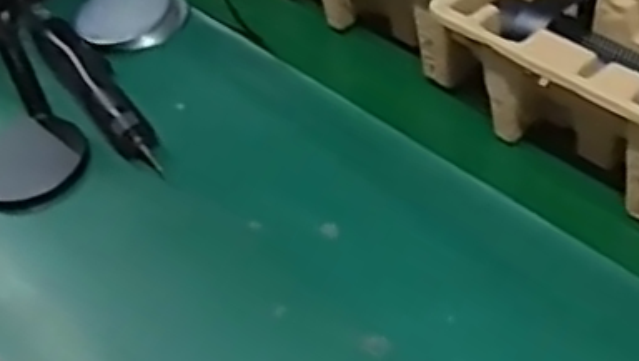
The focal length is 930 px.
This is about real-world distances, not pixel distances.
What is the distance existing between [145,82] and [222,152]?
0.429ft

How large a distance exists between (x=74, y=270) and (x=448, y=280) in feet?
0.934

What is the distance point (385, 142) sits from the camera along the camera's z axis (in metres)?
0.724

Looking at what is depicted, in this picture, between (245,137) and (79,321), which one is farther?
(245,137)

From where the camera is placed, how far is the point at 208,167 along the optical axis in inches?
30.40

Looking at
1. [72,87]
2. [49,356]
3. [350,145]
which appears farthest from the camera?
[72,87]

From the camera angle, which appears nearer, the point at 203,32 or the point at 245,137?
the point at 245,137

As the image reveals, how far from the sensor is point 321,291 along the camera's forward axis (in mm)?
668

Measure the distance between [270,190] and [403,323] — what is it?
6.61 inches

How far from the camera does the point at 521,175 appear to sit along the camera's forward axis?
75.5 centimetres

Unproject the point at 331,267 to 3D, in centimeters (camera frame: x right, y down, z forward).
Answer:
(0.9, 6.3, 67.8)

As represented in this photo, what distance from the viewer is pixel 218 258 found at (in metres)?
0.698

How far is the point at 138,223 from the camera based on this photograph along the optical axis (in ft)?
2.407

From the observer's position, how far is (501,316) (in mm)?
614

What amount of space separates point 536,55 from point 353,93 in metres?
0.295

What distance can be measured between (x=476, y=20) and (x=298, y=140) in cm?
17.2

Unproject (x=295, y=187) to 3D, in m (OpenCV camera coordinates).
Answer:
(-0.019, 0.005, 0.727)

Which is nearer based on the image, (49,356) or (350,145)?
(49,356)

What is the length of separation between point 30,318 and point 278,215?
0.197 meters

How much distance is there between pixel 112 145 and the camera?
79.6 centimetres

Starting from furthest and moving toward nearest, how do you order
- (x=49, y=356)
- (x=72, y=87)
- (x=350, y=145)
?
(x=72, y=87)
(x=350, y=145)
(x=49, y=356)

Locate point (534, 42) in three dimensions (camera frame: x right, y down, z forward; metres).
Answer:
(0.151, -0.096, 0.651)

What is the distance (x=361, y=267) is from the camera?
0.670 m
